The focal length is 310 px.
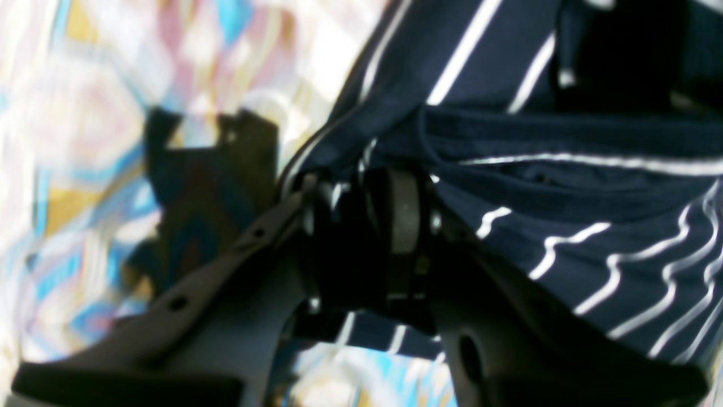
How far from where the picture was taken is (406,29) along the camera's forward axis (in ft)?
0.348

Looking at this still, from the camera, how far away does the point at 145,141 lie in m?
0.097

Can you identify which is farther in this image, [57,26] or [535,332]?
[57,26]

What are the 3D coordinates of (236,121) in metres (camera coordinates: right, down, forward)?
(-0.044, -0.028, 0.103)

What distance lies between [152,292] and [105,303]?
16 mm

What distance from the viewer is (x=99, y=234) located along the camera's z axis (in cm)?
10.0

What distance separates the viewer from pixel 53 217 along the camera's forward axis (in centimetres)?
9.5

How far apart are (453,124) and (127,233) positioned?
4.75 inches

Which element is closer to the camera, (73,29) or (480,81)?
(73,29)

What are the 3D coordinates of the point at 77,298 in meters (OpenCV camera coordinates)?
(-0.099, 0.031, 0.103)

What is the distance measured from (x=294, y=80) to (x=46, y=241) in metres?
0.095

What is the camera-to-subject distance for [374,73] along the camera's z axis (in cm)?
10.7

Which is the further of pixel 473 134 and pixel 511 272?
pixel 473 134

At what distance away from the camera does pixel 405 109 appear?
10.8cm

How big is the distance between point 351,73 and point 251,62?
0.033 metres

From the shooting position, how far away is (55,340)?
0.104 m

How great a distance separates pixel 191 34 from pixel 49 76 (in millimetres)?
40

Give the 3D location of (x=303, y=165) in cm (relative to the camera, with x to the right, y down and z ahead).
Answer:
(-2.2, -1.5, 10.8)

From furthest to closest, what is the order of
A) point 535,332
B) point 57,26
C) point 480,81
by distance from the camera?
point 480,81, point 57,26, point 535,332

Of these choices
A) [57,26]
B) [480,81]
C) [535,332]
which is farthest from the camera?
[480,81]

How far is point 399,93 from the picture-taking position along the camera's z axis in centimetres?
10.6

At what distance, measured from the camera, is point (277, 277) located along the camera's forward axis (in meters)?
0.081

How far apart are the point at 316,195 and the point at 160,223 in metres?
0.056
